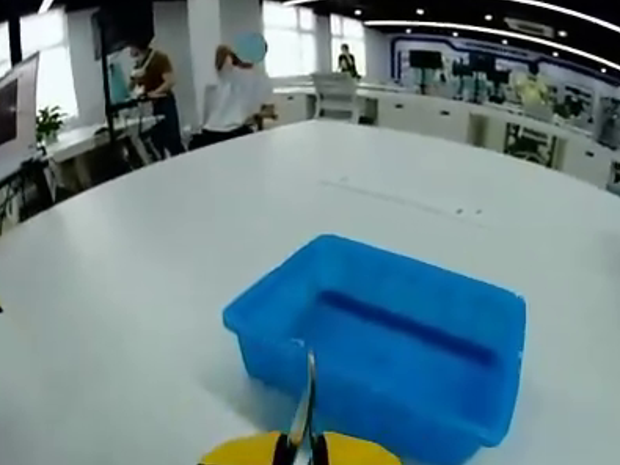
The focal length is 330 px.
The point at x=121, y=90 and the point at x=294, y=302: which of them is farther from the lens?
the point at x=121, y=90
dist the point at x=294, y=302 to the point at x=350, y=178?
14.2 inches
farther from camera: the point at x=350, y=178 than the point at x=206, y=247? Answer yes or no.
yes
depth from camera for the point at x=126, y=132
70.8 inches
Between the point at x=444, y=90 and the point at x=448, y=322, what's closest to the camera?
the point at x=448, y=322
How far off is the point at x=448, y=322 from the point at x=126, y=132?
83.9 inches
